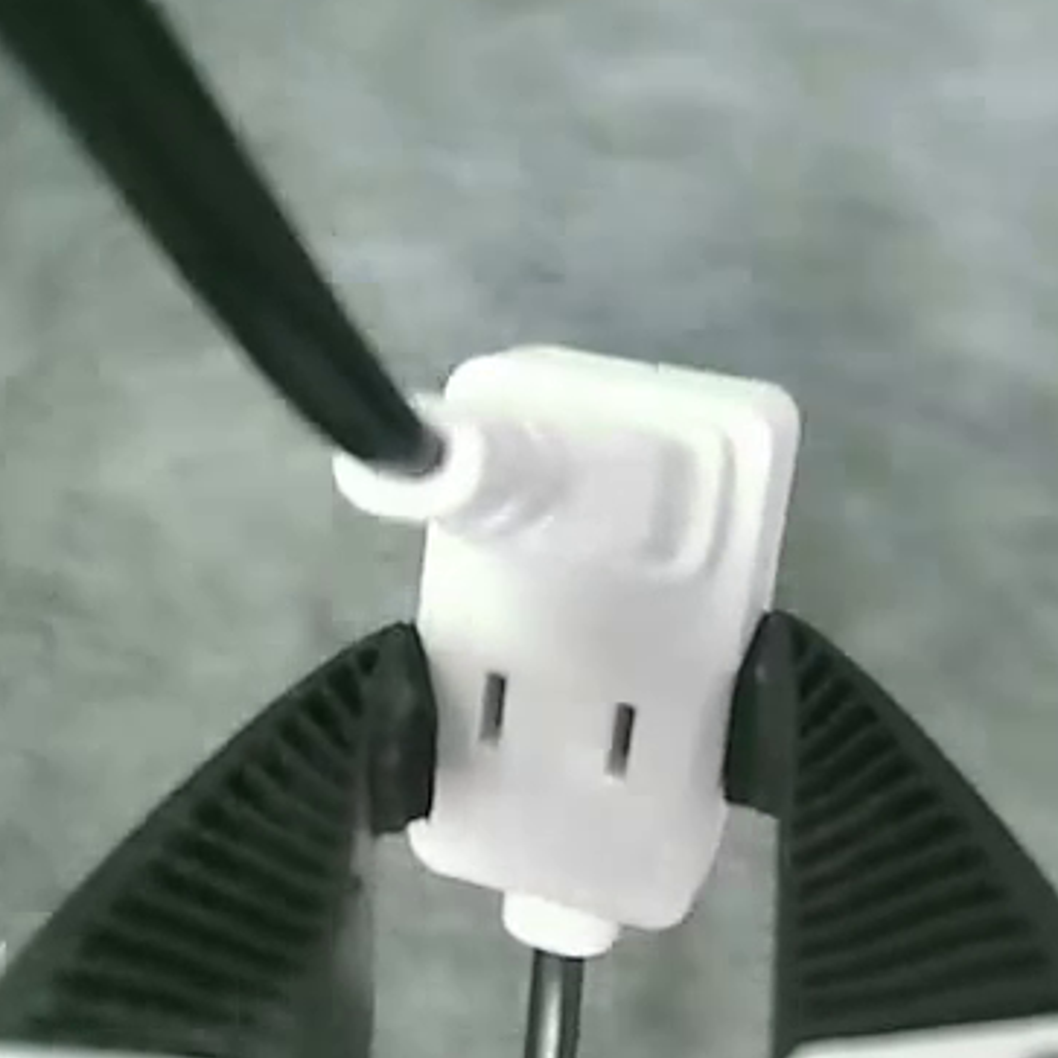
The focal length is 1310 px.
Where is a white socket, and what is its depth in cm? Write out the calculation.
Pixel: (598, 569)
Edges: (492, 888), (583, 354)
Apparent size = sqrt((583 - 492)^2 + (888 - 354)^2) = 542 px
Actual size ≈ 5.2 cm
Distance = focal length * actual size / apparent size = 1310 * 5.2 / 542 = 12.6 cm
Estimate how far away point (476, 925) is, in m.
0.160
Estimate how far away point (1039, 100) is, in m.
0.136
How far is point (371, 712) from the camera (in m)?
0.111
